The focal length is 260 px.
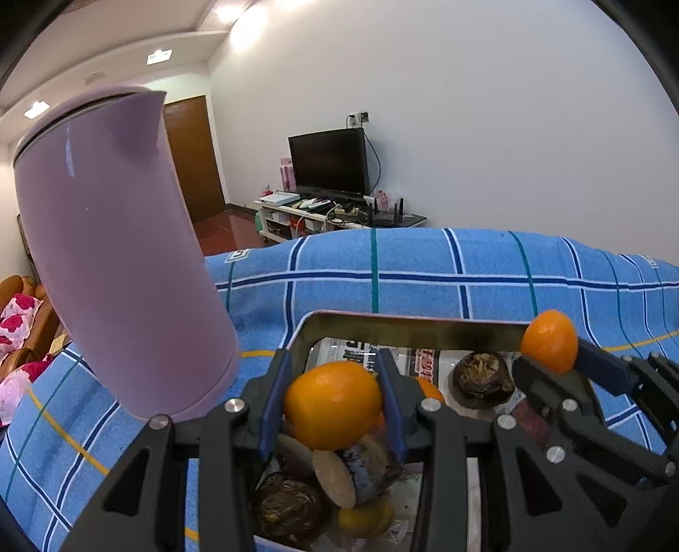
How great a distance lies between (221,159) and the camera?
3.53 metres

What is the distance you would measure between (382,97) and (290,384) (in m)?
1.69

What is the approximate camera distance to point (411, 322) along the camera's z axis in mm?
172

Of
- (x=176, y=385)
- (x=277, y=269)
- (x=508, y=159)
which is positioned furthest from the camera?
(x=508, y=159)

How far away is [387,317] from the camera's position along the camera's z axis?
0.572 feet

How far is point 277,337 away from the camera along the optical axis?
0.752 feet

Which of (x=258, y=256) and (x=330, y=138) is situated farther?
(x=330, y=138)

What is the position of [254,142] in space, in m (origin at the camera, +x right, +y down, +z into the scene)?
(-0.900, -1.716, 2.565)

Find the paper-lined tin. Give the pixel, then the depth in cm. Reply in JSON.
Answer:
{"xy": [408, 329], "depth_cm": 17.7}

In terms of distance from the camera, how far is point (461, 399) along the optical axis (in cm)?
14.9

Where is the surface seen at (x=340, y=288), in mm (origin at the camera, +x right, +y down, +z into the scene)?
(7, -1, 228)

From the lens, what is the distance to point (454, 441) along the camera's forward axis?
0.192ft

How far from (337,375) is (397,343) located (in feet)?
0.35

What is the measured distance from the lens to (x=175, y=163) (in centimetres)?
312.0

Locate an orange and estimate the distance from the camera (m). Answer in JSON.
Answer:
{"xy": [332, 406], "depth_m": 0.085}

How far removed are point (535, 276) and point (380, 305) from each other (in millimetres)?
165

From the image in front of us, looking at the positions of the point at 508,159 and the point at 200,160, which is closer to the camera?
the point at 508,159

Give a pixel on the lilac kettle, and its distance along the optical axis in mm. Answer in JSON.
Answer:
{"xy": [119, 255], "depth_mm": 105}

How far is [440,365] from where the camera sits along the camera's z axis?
0.584 feet

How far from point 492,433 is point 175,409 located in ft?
0.63
